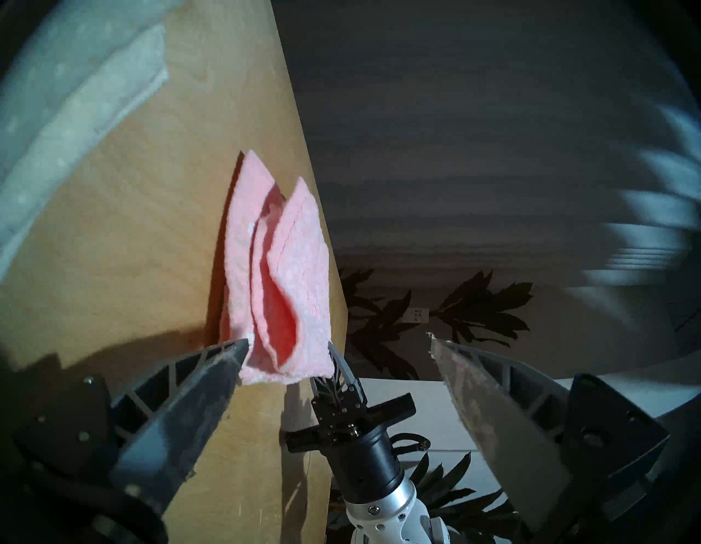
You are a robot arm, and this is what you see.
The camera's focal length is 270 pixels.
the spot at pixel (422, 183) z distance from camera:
99.3 centimetres
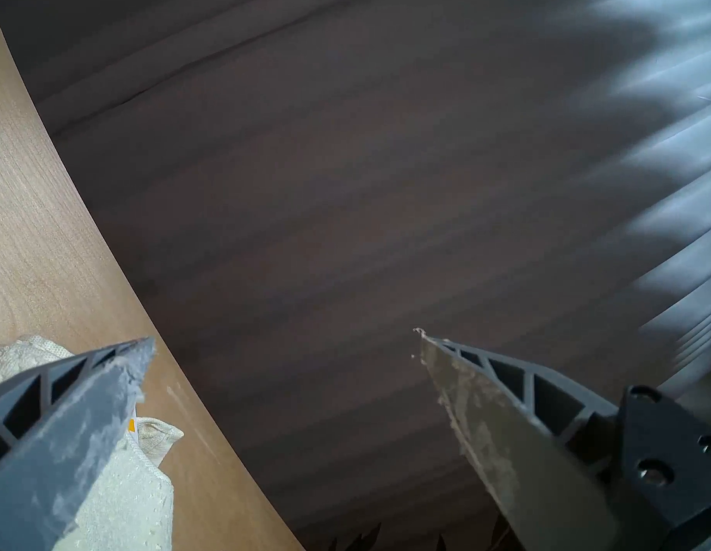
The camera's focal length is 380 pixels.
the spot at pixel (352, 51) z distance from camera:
82.0 centimetres
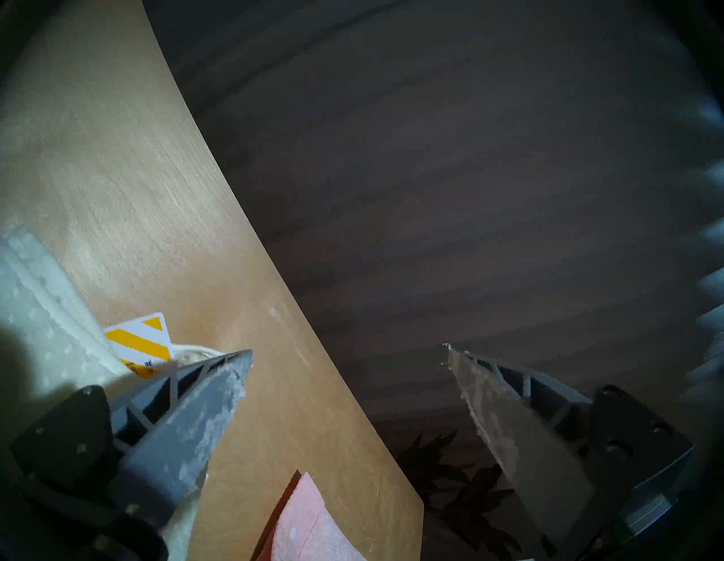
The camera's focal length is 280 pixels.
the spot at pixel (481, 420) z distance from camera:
8.7 centimetres
